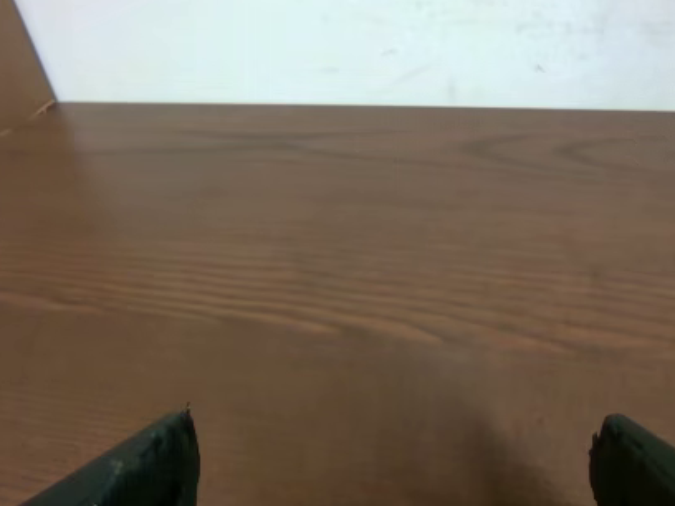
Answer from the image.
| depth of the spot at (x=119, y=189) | 50.3 centimeters |
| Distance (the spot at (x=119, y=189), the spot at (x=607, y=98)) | 48.2 centimeters |
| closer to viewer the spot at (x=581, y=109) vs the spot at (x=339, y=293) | the spot at (x=339, y=293) |
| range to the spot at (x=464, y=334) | 30.8 centimeters |
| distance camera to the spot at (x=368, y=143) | 52.6 centimeters |
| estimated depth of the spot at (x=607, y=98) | 52.3 centimeters |
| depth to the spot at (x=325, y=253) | 39.0 centimeters |
